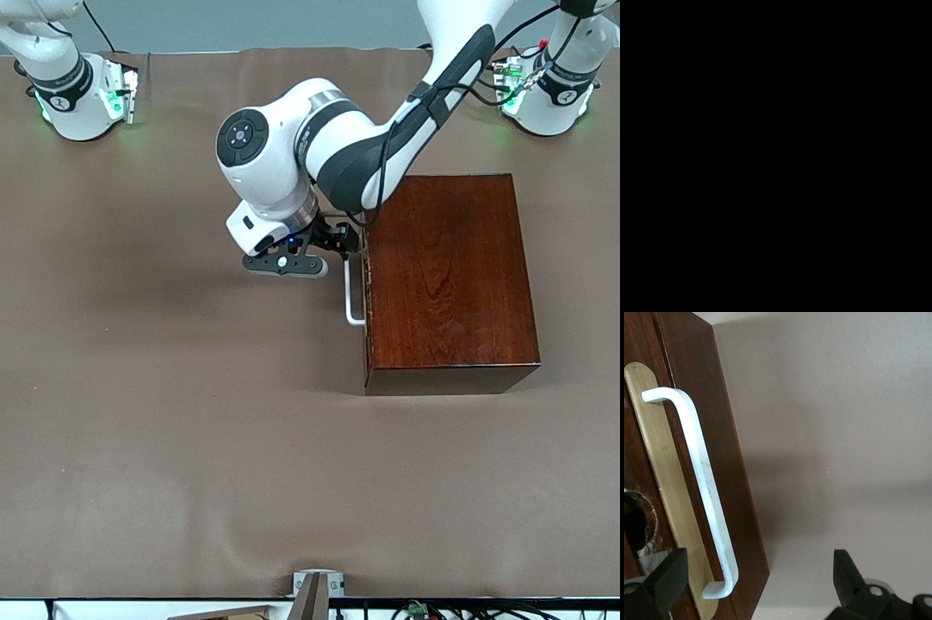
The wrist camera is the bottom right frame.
What's the lateral misalignment of the handle at (700,485) relative to the jaws? Roughly is fine. Spell it out. Answer: left forty-two millimetres
How much approach distance remains between the fingertips and the handle at (700,485)? Roughly is fine. Spell it out. Answer: fourteen millimetres
wrist camera vertical offset from the tool axis to the handle at (700,485)
Roughly is fine. Spell it out. Answer: up forty-nine millimetres
